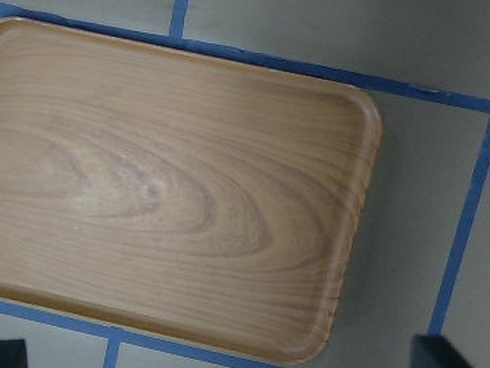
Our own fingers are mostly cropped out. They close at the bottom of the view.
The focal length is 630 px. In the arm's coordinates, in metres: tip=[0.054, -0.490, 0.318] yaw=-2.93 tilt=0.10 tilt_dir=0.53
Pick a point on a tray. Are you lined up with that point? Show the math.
Tray: at (164, 192)
Going straight down, the gripper lands at: (222, 146)
Gap right in the image ≈ -0.045 m
Gap up in the image ≈ -0.036 m
Image right, in the arm's axes = (cos(yaw), sin(yaw)) = (cos(-2.93), sin(-2.93)) = (-0.978, -0.210)
Image up, in the arm's axes = (-sin(yaw), cos(yaw)) = (0.210, -0.978)
Move = gap right * image right + gap up * image up = -0.045 * (-0.978, -0.210) + (-0.036) * (0.210, -0.978) = (0.036, 0.045) m
Goal = tip + move = (0.054, -0.490) + (0.036, 0.045) = (0.090, -0.445) m
Length of the move = sqrt(0.036^2 + 0.045^2) = 0.058 m
Lined up (within 0.02 m)? 0.058 >= 0.02, so no
